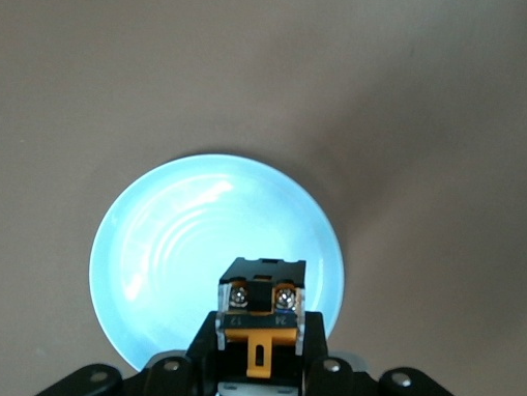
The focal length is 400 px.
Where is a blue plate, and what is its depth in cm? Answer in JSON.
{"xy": [203, 211], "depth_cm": 29.8}
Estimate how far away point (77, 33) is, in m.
0.285
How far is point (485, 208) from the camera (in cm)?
31.1
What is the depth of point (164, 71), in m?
0.291
